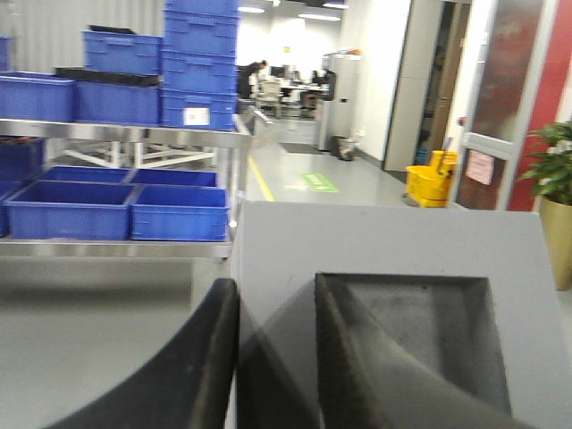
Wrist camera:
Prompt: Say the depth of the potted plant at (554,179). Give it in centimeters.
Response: around 264.4 cm

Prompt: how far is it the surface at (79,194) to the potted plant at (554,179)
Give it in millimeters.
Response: around 2648 mm

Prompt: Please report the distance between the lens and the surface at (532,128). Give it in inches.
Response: around 118.3 in

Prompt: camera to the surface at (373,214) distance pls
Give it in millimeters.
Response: around 134 mm

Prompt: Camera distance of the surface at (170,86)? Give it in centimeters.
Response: around 184.5 cm

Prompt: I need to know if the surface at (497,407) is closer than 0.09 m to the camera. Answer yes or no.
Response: no

